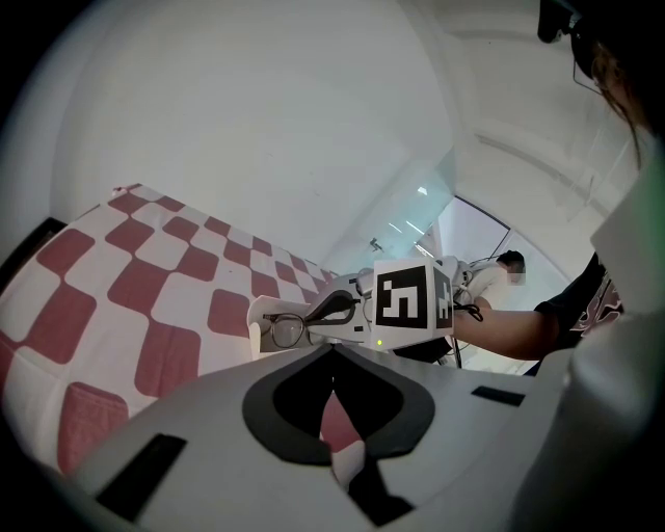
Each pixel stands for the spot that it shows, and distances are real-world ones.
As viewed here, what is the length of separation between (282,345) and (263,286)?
0.467ft

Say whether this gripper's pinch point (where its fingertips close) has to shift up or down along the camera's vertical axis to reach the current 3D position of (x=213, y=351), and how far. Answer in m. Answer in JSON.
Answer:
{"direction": "down", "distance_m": 0.050}

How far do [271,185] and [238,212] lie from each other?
0.268 m

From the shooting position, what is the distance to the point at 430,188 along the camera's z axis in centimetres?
147.0

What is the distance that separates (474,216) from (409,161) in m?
1.378

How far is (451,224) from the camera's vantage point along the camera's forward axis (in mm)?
2206

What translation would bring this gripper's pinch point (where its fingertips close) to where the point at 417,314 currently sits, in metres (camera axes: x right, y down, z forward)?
(0.060, -0.016, 0.003)

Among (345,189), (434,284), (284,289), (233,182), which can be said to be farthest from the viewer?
(345,189)

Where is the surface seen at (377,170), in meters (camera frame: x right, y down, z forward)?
(0.375, -0.774, 1.124)

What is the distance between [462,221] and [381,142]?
1894 mm

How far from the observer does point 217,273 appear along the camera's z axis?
0.250 m

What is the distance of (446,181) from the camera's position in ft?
4.889

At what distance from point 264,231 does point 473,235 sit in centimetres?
272.0

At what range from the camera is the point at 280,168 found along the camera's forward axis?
2.719ft

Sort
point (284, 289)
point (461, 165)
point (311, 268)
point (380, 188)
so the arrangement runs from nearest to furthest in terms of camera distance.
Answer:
point (284, 289) < point (311, 268) < point (380, 188) < point (461, 165)

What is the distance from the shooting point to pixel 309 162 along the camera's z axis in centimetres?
88.0

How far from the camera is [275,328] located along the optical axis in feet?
0.754

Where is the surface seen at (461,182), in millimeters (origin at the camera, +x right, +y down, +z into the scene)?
(1830, -1185, 1665)

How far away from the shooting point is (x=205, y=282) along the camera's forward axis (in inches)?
8.56

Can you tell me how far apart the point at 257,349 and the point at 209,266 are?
0.598 ft

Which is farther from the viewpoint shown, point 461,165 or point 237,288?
point 461,165

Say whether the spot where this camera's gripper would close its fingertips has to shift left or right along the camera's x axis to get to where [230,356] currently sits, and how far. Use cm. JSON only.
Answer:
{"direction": "left", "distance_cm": 13.5}

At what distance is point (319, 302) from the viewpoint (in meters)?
0.232

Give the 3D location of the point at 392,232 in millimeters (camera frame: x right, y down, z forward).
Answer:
(677, -383, 1653)

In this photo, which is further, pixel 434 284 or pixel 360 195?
pixel 360 195

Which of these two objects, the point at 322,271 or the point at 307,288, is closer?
the point at 307,288

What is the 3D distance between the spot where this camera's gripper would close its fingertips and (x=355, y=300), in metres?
0.094
